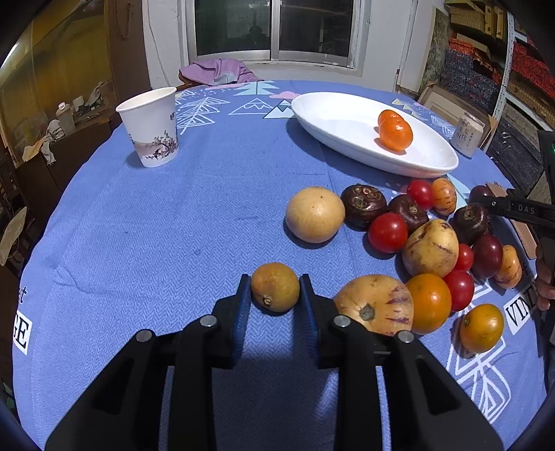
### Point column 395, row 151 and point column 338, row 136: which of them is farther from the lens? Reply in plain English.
Farther: point column 395, row 151

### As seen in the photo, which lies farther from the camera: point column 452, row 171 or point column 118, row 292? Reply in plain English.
I think point column 452, row 171.

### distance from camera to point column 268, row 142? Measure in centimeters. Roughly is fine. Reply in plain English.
Roughly 25 centimetres from the viewpoint.

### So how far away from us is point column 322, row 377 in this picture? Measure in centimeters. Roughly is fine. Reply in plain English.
Estimated at 9 centimetres.

